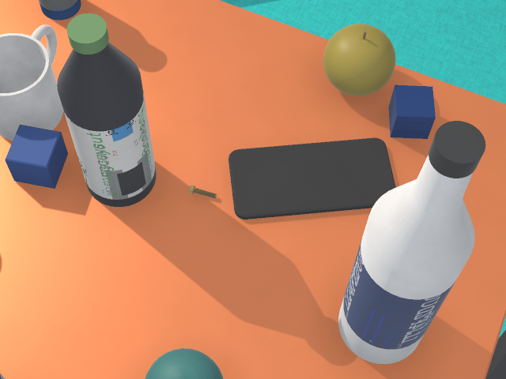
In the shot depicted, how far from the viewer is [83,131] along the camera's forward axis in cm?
68.8

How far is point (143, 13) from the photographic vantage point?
0.920 metres

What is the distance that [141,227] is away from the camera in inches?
30.98

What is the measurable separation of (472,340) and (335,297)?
0.128 meters

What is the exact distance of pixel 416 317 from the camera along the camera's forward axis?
0.628 metres

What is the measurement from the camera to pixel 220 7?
3.041 feet

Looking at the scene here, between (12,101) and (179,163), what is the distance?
0.170 metres

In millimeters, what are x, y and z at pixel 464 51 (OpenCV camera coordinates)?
(456, -297, 1770)

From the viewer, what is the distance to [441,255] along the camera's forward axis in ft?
1.808

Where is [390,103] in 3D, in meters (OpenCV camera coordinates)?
(0.143, -0.089, 0.854)

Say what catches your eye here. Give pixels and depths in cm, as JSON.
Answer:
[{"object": "block", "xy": [36, 156], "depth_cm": 77.5}, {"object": "cube", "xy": [411, 111], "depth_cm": 81.4}]

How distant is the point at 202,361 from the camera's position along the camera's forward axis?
0.662 m

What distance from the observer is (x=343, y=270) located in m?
0.769

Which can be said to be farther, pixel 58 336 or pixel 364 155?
pixel 364 155

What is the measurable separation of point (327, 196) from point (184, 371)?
239 millimetres

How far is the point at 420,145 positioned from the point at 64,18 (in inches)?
16.27

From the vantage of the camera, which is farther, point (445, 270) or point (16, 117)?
point (16, 117)

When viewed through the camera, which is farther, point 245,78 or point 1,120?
point 245,78
